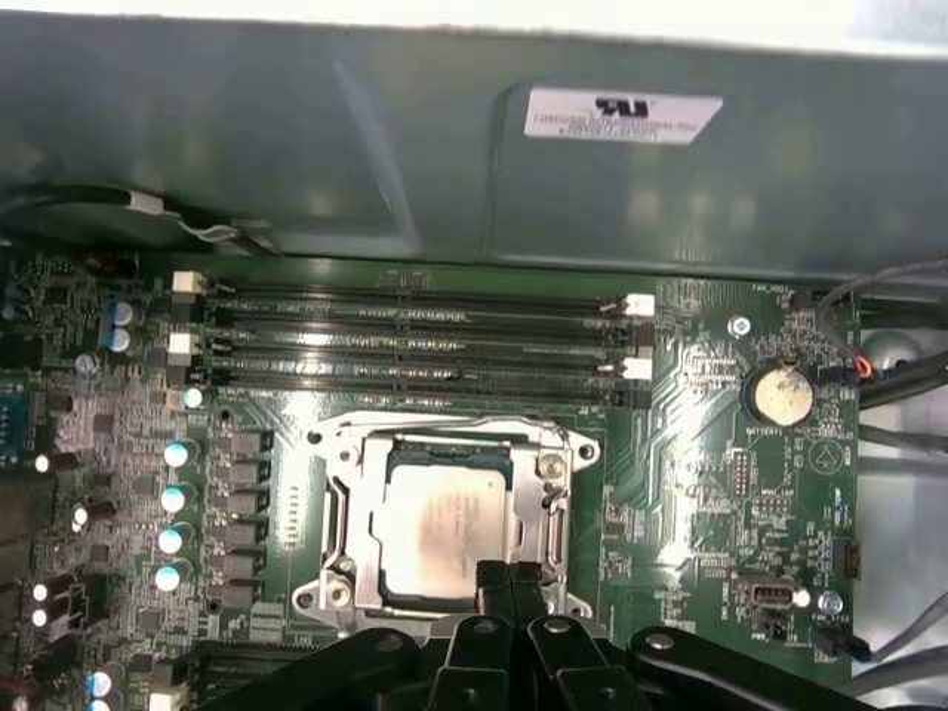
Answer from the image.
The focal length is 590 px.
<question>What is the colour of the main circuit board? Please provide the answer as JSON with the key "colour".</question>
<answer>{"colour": "green"}</answer>
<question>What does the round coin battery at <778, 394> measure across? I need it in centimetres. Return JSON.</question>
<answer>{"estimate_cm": 2}</answer>
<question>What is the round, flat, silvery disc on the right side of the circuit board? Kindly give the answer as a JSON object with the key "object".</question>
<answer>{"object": "coin cell battery"}</answer>
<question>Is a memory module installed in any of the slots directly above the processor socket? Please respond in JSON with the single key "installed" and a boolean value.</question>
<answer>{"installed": false}</answer>
